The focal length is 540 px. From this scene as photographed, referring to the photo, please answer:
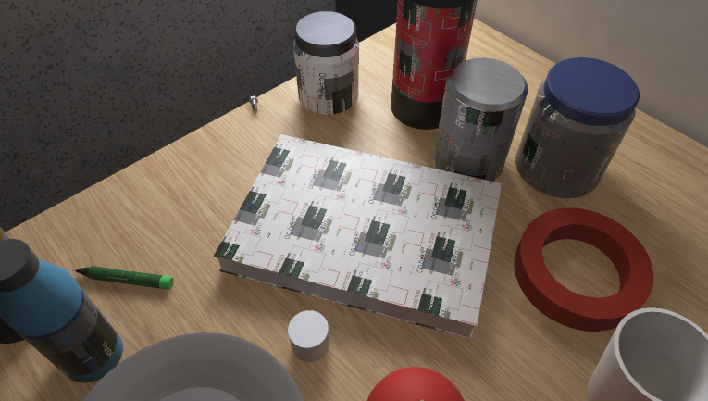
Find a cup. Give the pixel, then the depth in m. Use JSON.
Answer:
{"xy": [658, 368], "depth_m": 0.396}

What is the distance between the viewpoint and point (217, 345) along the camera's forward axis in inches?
16.71

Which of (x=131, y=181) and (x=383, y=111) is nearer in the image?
(x=131, y=181)

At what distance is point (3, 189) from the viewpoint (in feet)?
2.50

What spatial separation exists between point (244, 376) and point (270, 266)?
0.09 m

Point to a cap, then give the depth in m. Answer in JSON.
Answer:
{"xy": [309, 335], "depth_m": 0.417}

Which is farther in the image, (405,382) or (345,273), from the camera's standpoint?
(345,273)

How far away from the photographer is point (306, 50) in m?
0.55

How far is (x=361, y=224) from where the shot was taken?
0.49 m

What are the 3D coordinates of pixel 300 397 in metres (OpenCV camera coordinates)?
(-0.040, 0.145, 0.396)

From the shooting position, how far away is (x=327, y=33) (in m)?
0.55

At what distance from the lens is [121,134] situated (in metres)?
0.84

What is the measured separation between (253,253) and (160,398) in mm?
133

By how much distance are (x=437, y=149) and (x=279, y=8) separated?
49.7cm

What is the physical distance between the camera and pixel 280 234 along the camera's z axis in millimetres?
480

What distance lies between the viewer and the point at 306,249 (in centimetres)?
47.0

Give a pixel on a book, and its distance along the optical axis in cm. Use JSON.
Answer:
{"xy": [366, 233], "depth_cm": 48.0}

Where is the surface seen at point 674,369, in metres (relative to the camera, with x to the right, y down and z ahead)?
(0.233, 0.123, 0.383)

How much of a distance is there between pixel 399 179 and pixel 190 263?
0.691ft

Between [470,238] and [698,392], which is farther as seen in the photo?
[470,238]

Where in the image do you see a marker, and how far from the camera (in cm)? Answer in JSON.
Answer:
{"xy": [127, 277], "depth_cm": 47.1}
